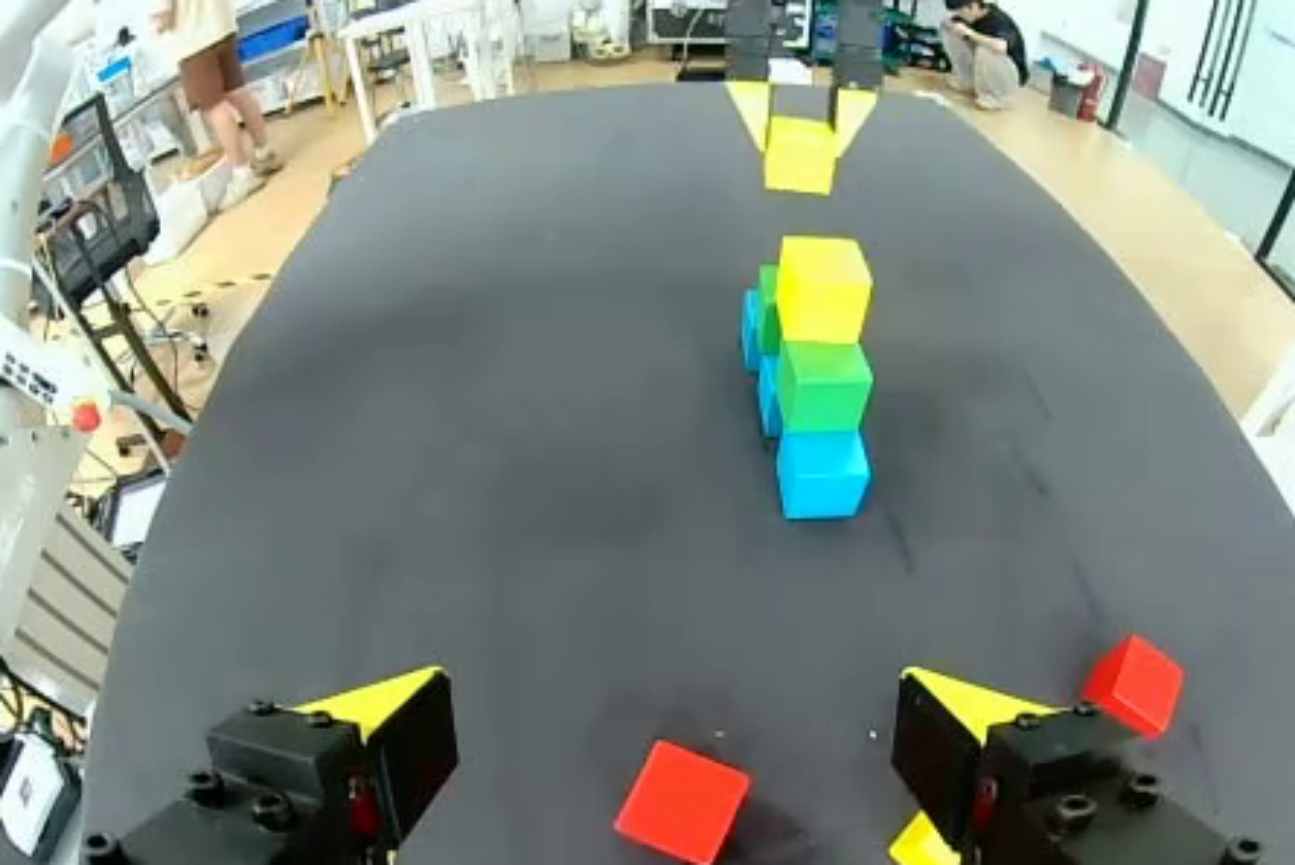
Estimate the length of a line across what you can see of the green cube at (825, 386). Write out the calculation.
Actual size: about 3.4 cm
Edges: (825, 345), (825, 432)
Size in pixels = 432 - 345 = 87 px
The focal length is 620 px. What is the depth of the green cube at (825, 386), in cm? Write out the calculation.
Distance = focal length * actual size / size in pixels = 620 * 3.4 / 87 = 24.2 cm
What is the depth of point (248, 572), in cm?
22.8
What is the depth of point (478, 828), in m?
0.173
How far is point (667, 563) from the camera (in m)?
0.242
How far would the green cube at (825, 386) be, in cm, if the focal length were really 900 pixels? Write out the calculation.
Distance = focal length * actual size / size in pixels = 900 * 3.4 / 87 = 35.2 cm
